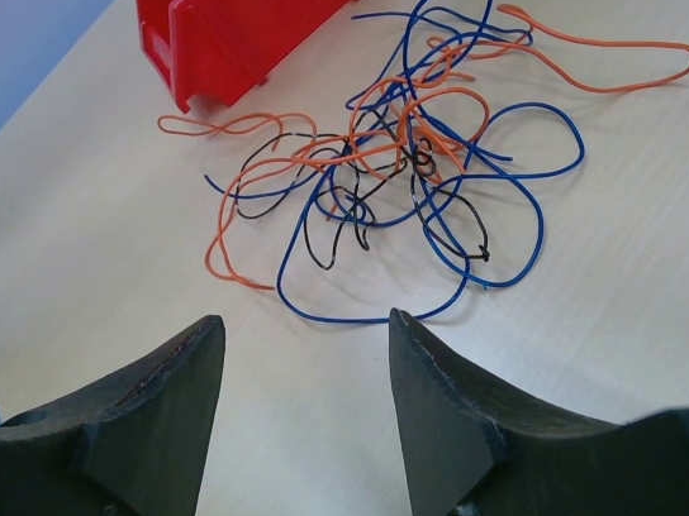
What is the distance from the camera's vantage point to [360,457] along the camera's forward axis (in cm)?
19.8

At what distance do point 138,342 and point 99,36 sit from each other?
442mm

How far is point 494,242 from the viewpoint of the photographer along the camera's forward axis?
21.6 centimetres

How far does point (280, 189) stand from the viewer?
29.3cm

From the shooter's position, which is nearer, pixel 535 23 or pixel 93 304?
pixel 535 23

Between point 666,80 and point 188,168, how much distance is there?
0.280 meters

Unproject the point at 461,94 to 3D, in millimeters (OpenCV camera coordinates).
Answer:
(61, -86, 264)

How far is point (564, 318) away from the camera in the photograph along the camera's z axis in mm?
189

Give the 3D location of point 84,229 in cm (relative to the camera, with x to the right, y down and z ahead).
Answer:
(-20.1, -2.2, 37.6)

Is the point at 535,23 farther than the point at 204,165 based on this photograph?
No

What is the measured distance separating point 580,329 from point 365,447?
9.3cm

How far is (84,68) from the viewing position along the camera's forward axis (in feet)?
1.754

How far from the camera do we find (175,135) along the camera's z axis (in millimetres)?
377

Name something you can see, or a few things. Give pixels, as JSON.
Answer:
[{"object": "cables", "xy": [412, 149]}]

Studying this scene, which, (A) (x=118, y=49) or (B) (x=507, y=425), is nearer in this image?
(B) (x=507, y=425)

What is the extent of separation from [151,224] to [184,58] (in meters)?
0.111

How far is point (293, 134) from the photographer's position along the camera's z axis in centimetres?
31.2

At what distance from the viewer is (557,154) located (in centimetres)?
22.2
